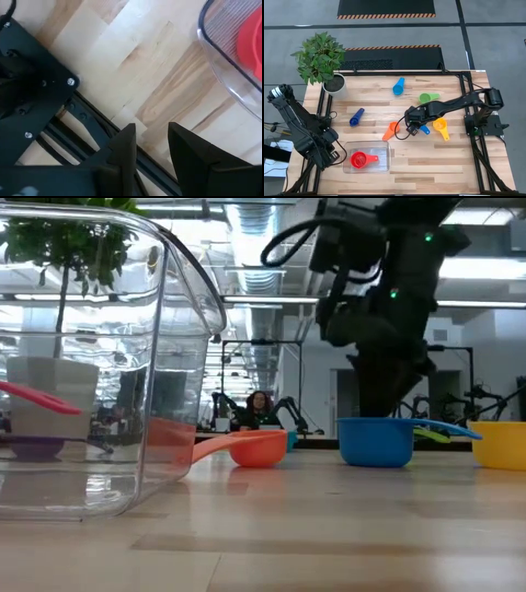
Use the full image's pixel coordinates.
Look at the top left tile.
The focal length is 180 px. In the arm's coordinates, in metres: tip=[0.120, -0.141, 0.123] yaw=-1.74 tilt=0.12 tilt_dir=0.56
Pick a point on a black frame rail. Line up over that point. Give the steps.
Black frame rail: pixel (90, 122)
Spot straight below the gripper: (151, 88)
Gap right in the image ≈ -0.079 m
Gap up in the image ≈ -0.041 m
Image right, in the arm's axes = (cos(yaw), sin(yaw)) = (cos(-1.74), sin(-1.74)) = (-0.168, -0.986)
Image up, in the arm's axes = (-sin(yaw), cos(yaw)) = (0.986, -0.168)
Move = gap right * image right + gap up * image up = -0.079 * (-0.168, -0.986) + (-0.041) * (0.986, -0.168) = (-0.027, 0.085) m
Goal = tip + move = (0.120, -0.141) + (-0.027, 0.085) = (0.093, -0.056) m
Length of the move = sqrt((-0.027)^2 + 0.085^2) = 0.089 m
Lined up to begin with (within 0.02 m)? 0.089 >= 0.02, so no
